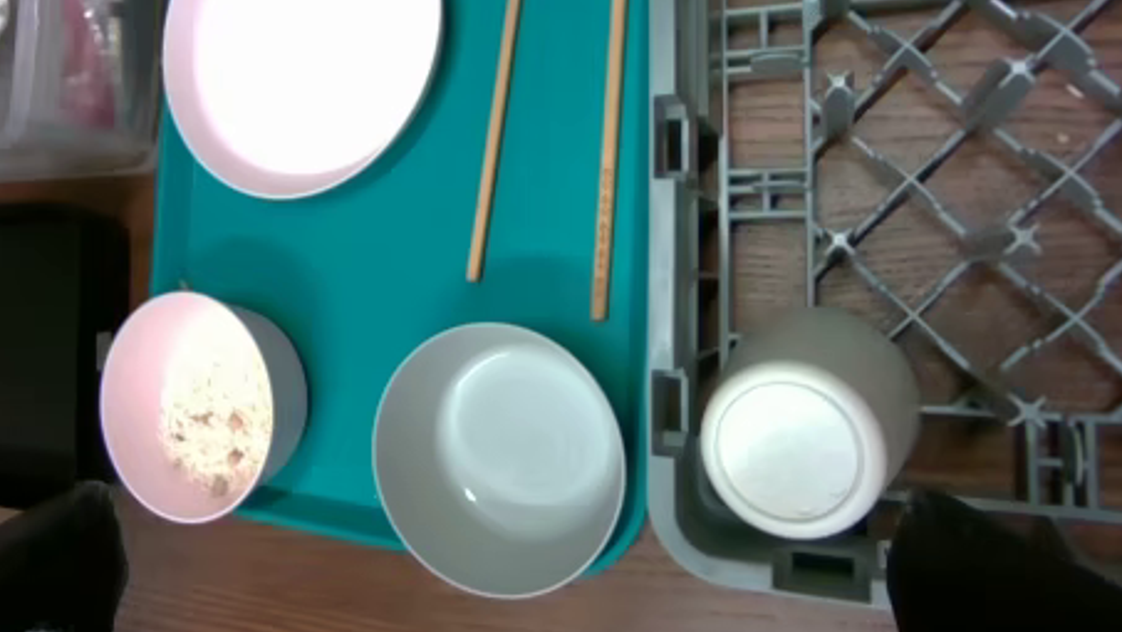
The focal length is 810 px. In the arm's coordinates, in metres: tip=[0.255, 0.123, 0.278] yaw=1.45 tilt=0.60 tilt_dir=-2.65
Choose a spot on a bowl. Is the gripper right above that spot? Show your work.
Bowl: at (496, 434)
Spot straight below the gripper: (735, 345)
Offset right in the image ≈ -0.115 m
Offset up in the image ≈ -0.049 m
Image right, in the arm's axes = (cos(yaw), sin(yaw)) = (cos(1.45), sin(1.45)) = (0.121, 0.993)
Image up, in the arm's axes = (-sin(yaw), cos(yaw)) = (-0.993, 0.121)
Move = offset right × image right + offset up × image up = -0.115 × (0.121, 0.993) + (-0.049) × (-0.993, 0.121) = (0.035, -0.120) m
New position = tip + move = (0.255, 0.123) + (0.035, -0.120) = (0.290, 0.003) m
Length of the move = √(0.035² + (-0.120)²) = 0.125 m
Lined up (within 0.02 m)? 0.125 ≥ 0.02, so no
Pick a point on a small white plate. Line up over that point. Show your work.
Small white plate: at (303, 23)
Spot straight below the gripper: (735, 345)
Offset right in the image ≈ -0.237 m
Offset up in the image ≈ 0.171 m
Image right, in the arm's axes = (cos(yaw), sin(yaw)) = (cos(1.45), sin(1.45)) = (0.121, 0.993)
Image up, in the arm's axes = (-sin(yaw), cos(yaw)) = (-0.993, 0.121)
Move = offset right × image right + offset up × image up = -0.237 × (0.121, 0.993) + 0.171 × (-0.993, 0.121) = (-0.198, -0.215) m
New position = tip + move = (0.255, 0.123) + (-0.198, -0.215) = (0.057, -0.092) m
Length of the move = √((-0.198)² + (-0.215)²) = 0.292 m
Lined up to begin with (within 0.02 m)? 0.292 ≥ 0.02, so no
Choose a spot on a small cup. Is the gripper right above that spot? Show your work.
Small cup: at (811, 420)
Spot straight below the gripper: (735, 345)
Offset right in the image ≈ 0.032 m
Offset up in the image ≈ -0.013 m
Image right, in the arm's axes = (cos(yaw), sin(yaw)) = (cos(1.45), sin(1.45)) = (0.121, 0.993)
Image up, in the arm's axes = (-sin(yaw), cos(yaw)) = (-0.993, 0.121)
Move = offset right × image right + offset up × image up = 0.032 × (0.121, 0.993) + (-0.013) × (-0.993, 0.121) = (0.017, 0.030) m
New position = tip + move = (0.255, 0.123) + (0.017, 0.030) = (0.272, 0.153) m
Length of the move = √(0.017² + 0.030²) = 0.034 m
Lined up (within 0.02 m)? 0.034 ≥ 0.02, so no
